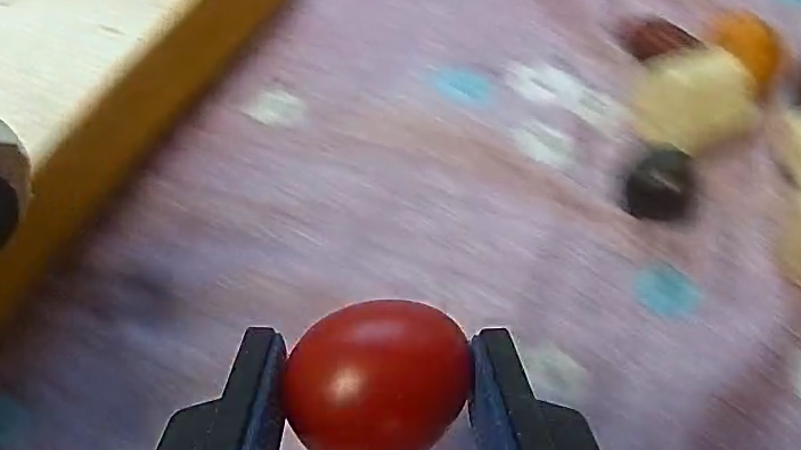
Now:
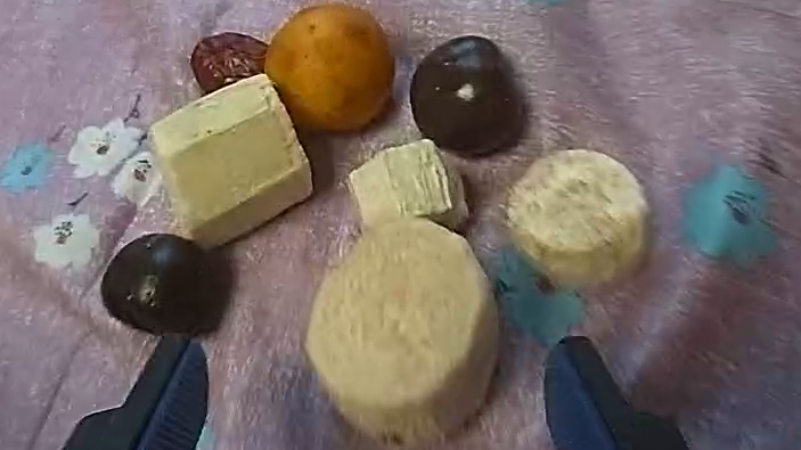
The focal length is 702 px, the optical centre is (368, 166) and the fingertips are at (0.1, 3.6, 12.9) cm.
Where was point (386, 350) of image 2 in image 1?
out of view
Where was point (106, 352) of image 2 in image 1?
[600, 230]
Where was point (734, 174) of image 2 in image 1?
out of view
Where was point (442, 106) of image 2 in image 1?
out of view
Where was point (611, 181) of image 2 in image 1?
out of view
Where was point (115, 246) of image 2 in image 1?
[597, 153]
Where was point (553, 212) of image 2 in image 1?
out of view
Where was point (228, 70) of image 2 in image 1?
[666, 43]
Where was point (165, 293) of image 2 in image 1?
[686, 183]
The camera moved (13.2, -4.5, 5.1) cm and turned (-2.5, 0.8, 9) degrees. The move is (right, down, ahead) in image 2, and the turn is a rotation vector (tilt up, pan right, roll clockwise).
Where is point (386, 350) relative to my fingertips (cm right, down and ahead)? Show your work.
Match in image 1: out of view, so can't triangulate
Estimated depth ~ 11.4 cm
Right of the camera = (x - centre x) * depth / focal length = (386 - 368) * 11.4 / 702 = 0.3 cm
Down from the camera = (y - centre y) * depth / focal length = (350 - 166) * 11.4 / 702 = 3.0 cm
From the fingertips = (right, down, depth) - fingertips = (0.3, 3.0, 11.4) - (0.1, 3.6, 12.9) = (0.2, -0.6, -1.5) cm
Is that point where the fingertips would close? yes
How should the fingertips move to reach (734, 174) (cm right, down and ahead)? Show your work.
Match in image 1: out of view, so can't triangulate
Estimated depth ~ 13.9 cm
Right of the camera ~ 8.0 cm
Down from the camera ~ 0.2 cm
From the fingertips = (right, down, depth) - fingertips = (8.0, 0.2, 13.9) - (0.1, 3.6, 12.9) = (7.9, -3.4, 1.0) cm
Is that point where the fingertips would close? no
